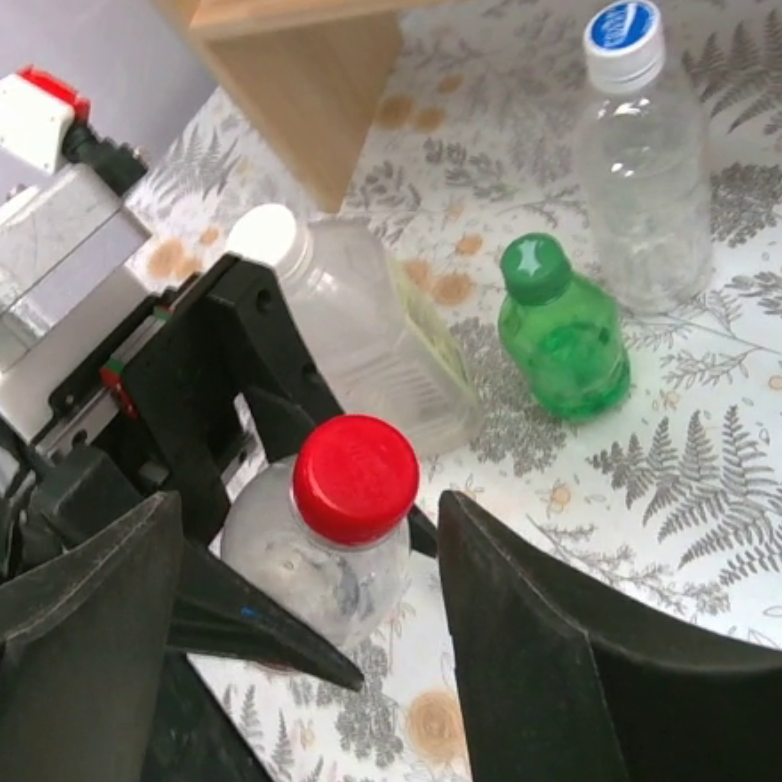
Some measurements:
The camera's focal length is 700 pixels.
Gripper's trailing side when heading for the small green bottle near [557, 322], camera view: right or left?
Left

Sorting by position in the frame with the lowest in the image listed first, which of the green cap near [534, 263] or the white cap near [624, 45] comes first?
The green cap

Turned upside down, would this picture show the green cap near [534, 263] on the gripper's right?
No

